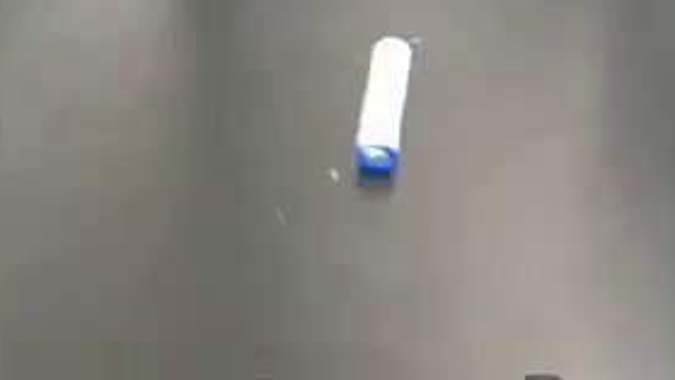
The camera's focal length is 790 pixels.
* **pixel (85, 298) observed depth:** 19 centimetres
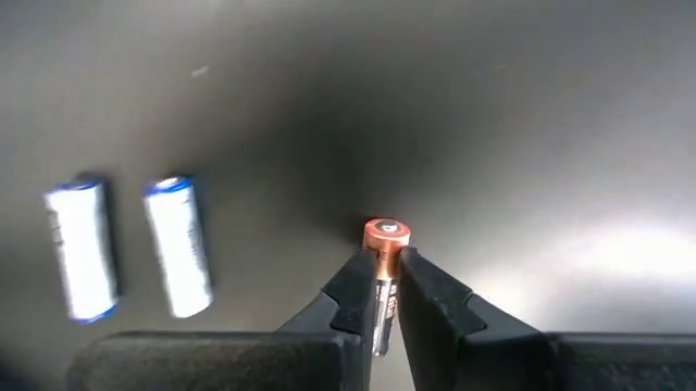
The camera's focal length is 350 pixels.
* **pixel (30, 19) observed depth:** 9 centimetres
